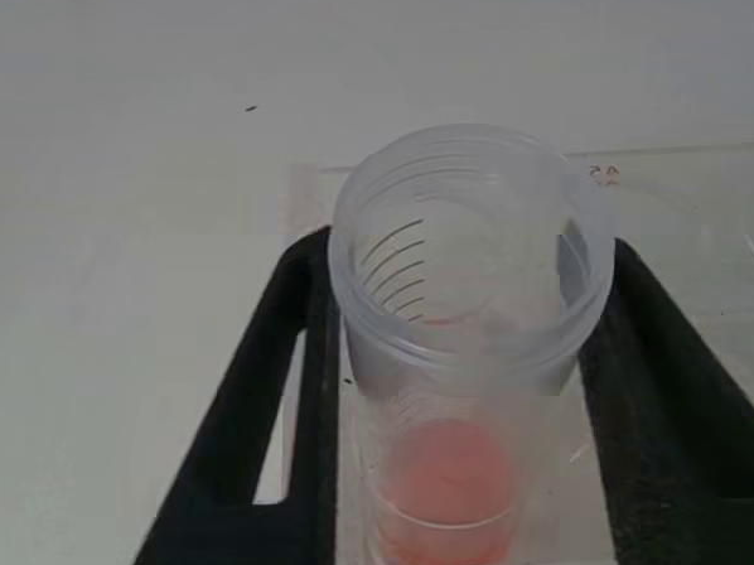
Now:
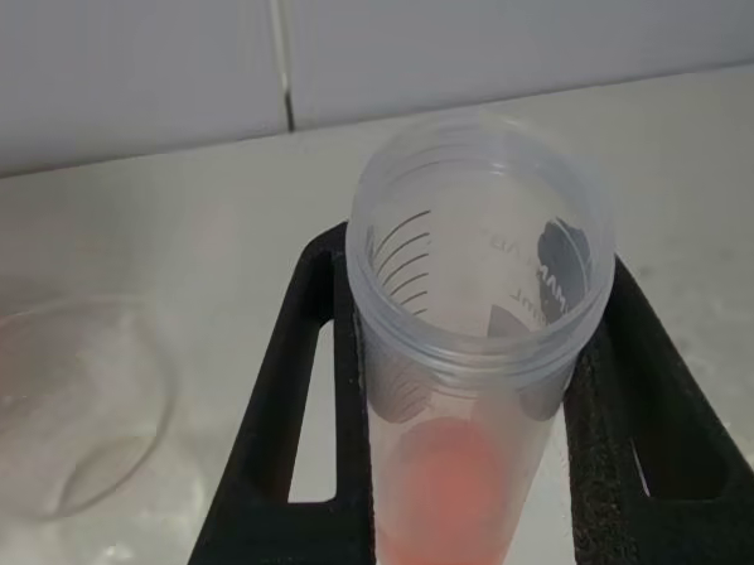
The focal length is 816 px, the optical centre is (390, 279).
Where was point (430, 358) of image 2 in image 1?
moved
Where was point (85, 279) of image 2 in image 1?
out of view
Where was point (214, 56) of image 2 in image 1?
out of view
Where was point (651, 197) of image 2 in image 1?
[579, 114]
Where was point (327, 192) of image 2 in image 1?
[79, 63]
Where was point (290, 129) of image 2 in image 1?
out of view
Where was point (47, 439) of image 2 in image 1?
out of view
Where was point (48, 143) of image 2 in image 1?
out of view
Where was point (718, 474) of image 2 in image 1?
on the gripper
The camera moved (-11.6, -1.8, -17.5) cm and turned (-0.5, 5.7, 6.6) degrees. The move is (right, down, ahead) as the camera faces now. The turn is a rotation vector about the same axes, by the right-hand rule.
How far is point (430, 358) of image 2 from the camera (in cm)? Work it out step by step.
In image 1: it moved, so can't triangulate
Depth ≈ 10.0 cm
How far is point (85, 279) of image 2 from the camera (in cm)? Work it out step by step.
In image 1: out of view, so can't triangulate
Depth ≈ 42.6 cm
